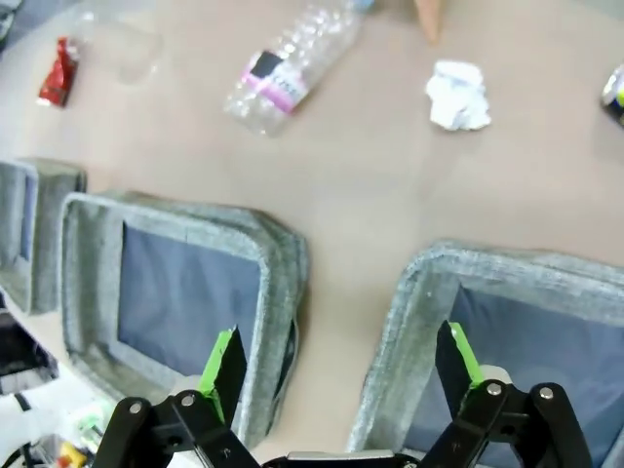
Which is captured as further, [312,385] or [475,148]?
[312,385]

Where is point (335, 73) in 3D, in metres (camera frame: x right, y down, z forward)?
(0.024, -0.155, 0.305)

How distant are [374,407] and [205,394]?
16.7 centimetres

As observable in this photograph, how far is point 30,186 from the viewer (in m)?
0.520

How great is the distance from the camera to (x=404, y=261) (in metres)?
0.288

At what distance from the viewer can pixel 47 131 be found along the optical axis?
508mm

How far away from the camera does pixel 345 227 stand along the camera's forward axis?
306 millimetres

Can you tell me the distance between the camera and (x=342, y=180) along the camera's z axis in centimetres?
30.6

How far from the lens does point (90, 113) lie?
0.449m

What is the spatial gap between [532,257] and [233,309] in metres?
0.270

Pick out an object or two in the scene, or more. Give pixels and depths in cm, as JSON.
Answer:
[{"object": "paper ball", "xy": [459, 96], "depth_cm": 25.0}]

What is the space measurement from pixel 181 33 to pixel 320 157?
259mm

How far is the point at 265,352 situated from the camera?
27.4 cm

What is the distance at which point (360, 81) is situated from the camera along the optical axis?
29.6 cm

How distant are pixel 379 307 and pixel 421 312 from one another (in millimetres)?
38

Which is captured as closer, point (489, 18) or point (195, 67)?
point (489, 18)

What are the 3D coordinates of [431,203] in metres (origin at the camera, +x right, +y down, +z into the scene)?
(0.098, -0.032, 0.278)

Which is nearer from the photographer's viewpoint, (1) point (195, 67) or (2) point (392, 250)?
(2) point (392, 250)
